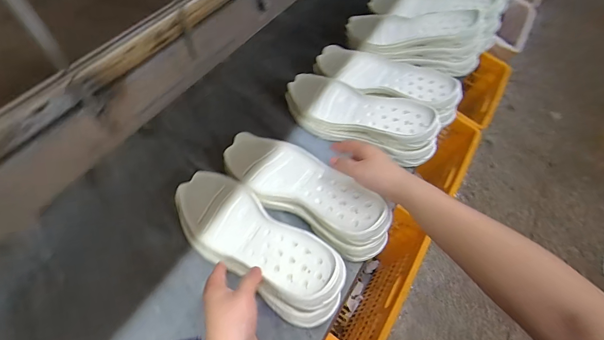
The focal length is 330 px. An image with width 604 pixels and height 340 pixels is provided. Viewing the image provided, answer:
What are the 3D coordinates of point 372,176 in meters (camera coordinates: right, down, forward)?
(0.095, 0.008, 0.446)

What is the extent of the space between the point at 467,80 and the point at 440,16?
1.263 meters

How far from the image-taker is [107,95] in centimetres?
16.0

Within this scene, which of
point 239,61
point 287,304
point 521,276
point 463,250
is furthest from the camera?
point 239,61

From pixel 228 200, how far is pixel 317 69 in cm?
38.1

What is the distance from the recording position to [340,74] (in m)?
0.725

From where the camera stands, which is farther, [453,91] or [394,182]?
[453,91]

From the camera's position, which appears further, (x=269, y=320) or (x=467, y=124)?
(x=467, y=124)

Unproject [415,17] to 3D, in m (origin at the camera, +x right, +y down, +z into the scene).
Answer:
(0.281, -0.379, 0.825)

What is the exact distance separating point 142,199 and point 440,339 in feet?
4.103

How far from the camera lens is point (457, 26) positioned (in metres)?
0.727

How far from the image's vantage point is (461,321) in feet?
4.285

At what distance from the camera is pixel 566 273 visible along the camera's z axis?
313 mm

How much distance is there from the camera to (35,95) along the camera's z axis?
13.9 cm

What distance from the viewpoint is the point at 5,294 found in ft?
1.603

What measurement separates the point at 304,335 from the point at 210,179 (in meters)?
0.285

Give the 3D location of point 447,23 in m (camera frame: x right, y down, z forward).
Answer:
(0.328, -0.330, 0.751)

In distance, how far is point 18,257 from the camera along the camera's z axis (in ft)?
1.713

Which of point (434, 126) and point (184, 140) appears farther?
point (184, 140)

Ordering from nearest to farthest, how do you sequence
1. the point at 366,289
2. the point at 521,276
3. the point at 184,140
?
the point at 521,276 < the point at 184,140 < the point at 366,289

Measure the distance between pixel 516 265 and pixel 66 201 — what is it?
2.256 feet

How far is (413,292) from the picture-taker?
1.403m

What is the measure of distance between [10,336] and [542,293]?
66.5 cm
